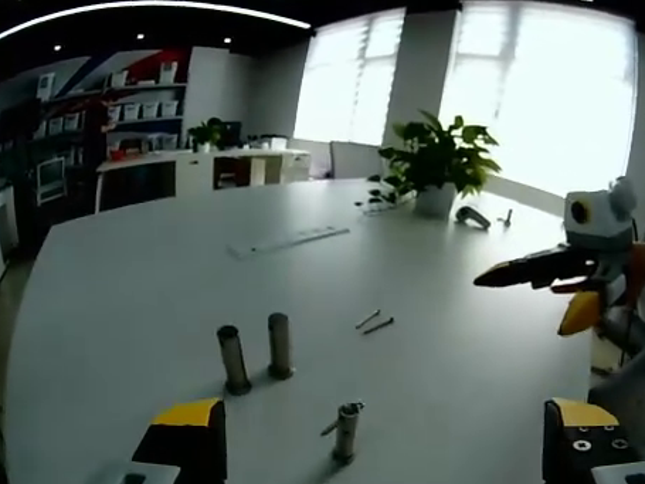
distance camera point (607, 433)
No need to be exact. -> Roughly 5 cm from the viewpoint.
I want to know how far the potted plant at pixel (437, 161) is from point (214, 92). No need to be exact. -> I'd say 513 cm.
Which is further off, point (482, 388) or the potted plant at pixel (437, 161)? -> The potted plant at pixel (437, 161), I'd say.
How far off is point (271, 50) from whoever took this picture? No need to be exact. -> The camera is 466 cm from point (271, 50).
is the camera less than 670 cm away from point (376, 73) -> Yes.
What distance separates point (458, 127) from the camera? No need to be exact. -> 88 cm or so.
